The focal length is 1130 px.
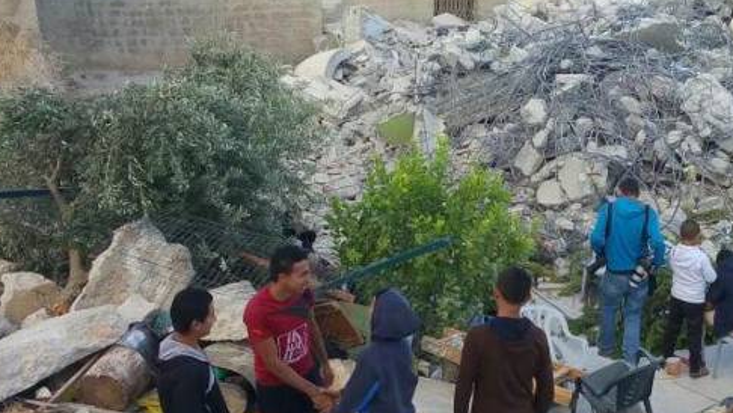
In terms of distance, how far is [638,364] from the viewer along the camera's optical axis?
768cm

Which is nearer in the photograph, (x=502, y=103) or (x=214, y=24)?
(x=502, y=103)

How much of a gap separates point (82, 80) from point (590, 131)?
25.3ft

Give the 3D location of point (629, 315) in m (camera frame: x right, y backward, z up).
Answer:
(1.84, -7.75, -0.77)

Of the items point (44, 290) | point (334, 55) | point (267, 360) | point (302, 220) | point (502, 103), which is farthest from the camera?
point (334, 55)

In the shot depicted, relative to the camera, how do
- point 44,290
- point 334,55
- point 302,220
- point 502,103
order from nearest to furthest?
point 44,290 → point 302,220 → point 502,103 → point 334,55

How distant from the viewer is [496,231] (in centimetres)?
747

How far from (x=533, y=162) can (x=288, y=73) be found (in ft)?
15.0

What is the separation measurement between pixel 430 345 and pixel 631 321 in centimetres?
161

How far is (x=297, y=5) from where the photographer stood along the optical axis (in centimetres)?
1702

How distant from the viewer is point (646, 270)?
25.2 feet

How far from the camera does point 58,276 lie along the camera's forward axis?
8.49m

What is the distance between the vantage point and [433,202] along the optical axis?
7572 millimetres

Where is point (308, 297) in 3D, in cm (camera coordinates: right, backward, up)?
(-25, -505, -41)

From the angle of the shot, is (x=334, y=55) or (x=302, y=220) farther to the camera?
(x=334, y=55)

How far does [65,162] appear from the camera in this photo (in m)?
8.31

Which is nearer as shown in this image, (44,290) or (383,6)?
(44,290)

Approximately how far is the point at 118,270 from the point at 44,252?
1286 millimetres

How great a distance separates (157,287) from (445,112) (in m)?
6.69

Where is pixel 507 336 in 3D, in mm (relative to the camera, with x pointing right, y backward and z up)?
(559, -4437, -519)

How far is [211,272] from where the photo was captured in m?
8.12

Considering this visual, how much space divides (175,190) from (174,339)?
375 centimetres

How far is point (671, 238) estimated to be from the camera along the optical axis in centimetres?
1063
